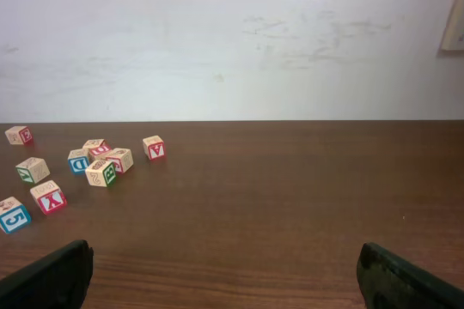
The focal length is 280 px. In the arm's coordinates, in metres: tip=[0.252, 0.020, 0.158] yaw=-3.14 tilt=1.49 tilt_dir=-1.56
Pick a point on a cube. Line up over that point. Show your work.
Cube: at (9, 213)
Going straight down, the gripper lands: below the image
Offset right in the image ≈ -0.280 m
Offset up in the image ≈ 0.197 m
Image right, in the arm's axes = (cos(yaw), sin(yaw)) = (cos(-3.14), sin(-3.14)) = (-1.000, -0.002)
Image up, in the arm's axes = (-sin(yaw), cos(yaw)) = (0.002, -1.000)
Move = offset right × image right + offset up × image up = -0.280 × (-1.000, -0.002) + 0.197 × (0.002, -1.000) = (0.280, -0.196) m
New position = tip + move = (0.252, 0.020) + (0.280, -0.196) = (0.532, -0.176) m
Distance to move = √(0.280² + (-0.196)²) = 0.342 m
Lined up before moving (within 0.02 m)? 0.342 ≥ 0.02, so no
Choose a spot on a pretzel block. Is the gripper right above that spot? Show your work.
Pretzel block: at (119, 157)
Going straight down, the gripper lands: below the image
Offset right in the image ≈ -0.178 m
Offset up in the image ≈ 0.322 m
Image right, in the arm's axes = (cos(yaw), sin(yaw)) = (cos(-3.14), sin(-3.14)) = (-1.000, -0.002)
Image up, in the arm's axes = (-sin(yaw), cos(yaw)) = (0.002, -1.000)
Move = offset right × image right + offset up × image up = -0.178 × (-1.000, -0.002) + 0.322 × (0.002, -1.000) = (0.179, -0.322) m
New position = tip + move = (0.252, 0.020) + (0.179, -0.322) = (0.431, -0.302) m
Distance to move = √(0.179² + (-0.322)²) = 0.368 m
Lined up (within 0.02 m)? 0.368 ≥ 0.02, so no
